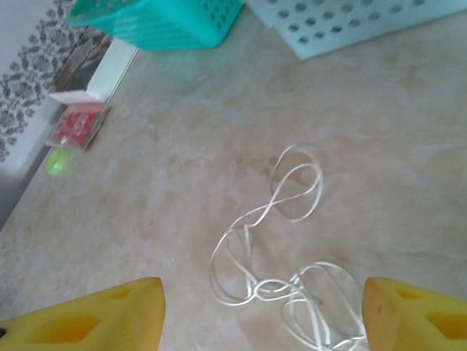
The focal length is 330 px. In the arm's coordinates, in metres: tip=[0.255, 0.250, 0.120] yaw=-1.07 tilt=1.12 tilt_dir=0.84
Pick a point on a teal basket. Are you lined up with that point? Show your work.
Teal basket: pixel (156, 6)
Where the gripper would land, going straight down: (384, 330)
Error right in the picture ≈ -0.128 m
Error up in the picture ≈ 0.279 m
Picture right, in the arm's axes = (cos(yaw), sin(yaw)) = (cos(-1.07), sin(-1.07)) = (0.480, -0.877)
Picture up, in the arm's axes = (-sin(yaw), cos(yaw)) = (0.877, 0.480)
Move = error right × picture right + error up × picture up = -0.128 × (0.480, -0.877) + 0.279 × (0.877, 0.480) = (0.183, 0.246) m
Target = tip + move = (0.255, 0.250) + (0.183, 0.246) = (0.438, 0.496) m
Length of the move = √(0.183² + 0.246²) = 0.307 m
Lined up (within 0.02 m)? 0.307 ≥ 0.02, so no
